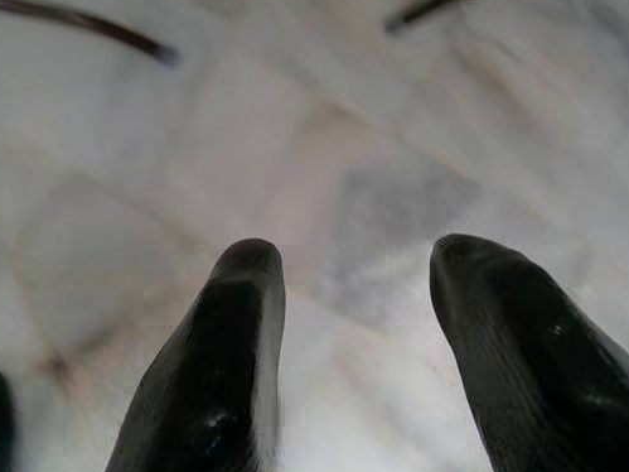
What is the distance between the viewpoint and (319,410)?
2.115 ft

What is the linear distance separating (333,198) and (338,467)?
0.340 meters

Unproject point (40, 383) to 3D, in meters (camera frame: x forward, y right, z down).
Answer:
(0.609, -0.329, 0.177)

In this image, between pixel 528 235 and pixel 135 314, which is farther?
pixel 528 235

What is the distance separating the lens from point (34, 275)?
640 millimetres

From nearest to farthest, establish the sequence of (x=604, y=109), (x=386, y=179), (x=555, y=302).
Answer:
(x=555, y=302) → (x=386, y=179) → (x=604, y=109)

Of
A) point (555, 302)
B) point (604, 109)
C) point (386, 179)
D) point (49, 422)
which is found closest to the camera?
point (555, 302)

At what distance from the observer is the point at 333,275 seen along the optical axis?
2.221 feet

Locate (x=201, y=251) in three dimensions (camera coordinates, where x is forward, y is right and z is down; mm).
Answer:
(666, -149, 21)

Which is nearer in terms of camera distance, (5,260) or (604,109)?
(5,260)

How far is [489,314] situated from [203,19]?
0.793m

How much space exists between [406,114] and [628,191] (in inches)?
14.47

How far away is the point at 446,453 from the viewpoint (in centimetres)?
65.0

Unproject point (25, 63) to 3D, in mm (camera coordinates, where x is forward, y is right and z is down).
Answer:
(741, -432, -257)

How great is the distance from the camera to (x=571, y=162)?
78.0cm

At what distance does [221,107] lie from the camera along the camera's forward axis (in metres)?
0.735

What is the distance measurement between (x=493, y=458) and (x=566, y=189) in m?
0.786

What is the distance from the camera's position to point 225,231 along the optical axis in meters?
0.674

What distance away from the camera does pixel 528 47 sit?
793mm

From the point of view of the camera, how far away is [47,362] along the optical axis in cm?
61.5

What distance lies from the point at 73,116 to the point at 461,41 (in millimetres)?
595

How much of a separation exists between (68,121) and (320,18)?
0.406 meters

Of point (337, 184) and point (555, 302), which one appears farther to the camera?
point (337, 184)
